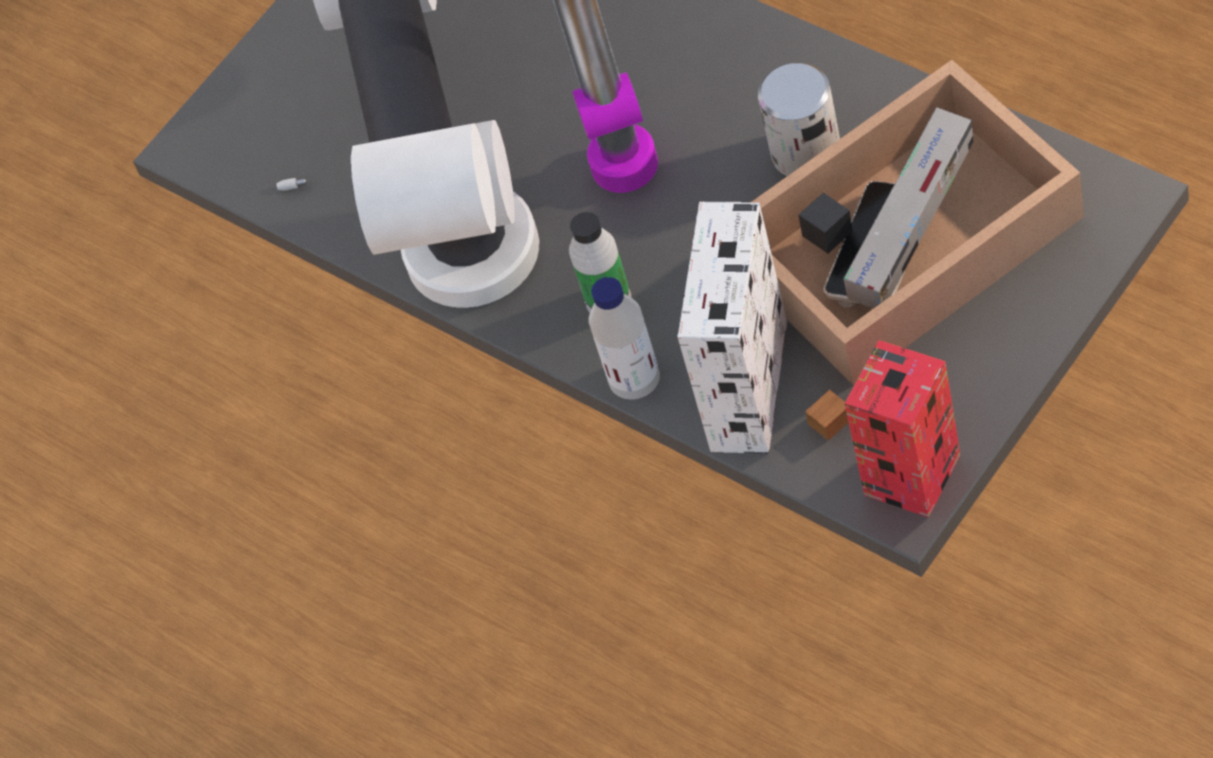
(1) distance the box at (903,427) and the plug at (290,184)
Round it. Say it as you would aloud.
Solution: three feet
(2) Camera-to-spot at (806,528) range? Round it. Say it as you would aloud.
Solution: thirteen feet
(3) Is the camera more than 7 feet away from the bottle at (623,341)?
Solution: yep
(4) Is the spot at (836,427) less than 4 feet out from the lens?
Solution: nope
